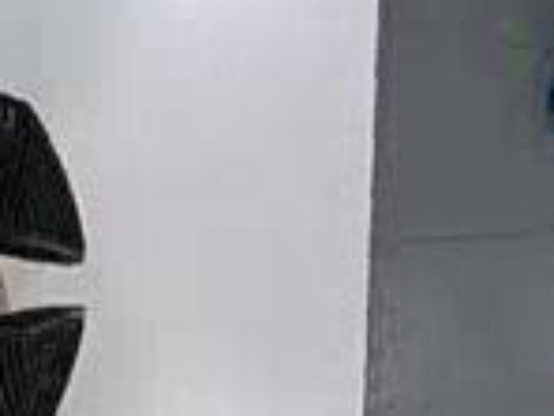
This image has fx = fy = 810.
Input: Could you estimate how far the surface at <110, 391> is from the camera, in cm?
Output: 33.1 cm
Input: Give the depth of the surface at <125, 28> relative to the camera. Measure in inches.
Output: 12.8 in
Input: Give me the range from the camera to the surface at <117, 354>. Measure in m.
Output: 0.333 m
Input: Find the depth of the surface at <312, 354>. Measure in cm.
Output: 39.2 cm
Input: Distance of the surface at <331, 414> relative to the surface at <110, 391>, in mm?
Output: 122 mm
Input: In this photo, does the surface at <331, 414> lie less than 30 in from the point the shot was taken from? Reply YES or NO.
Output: YES
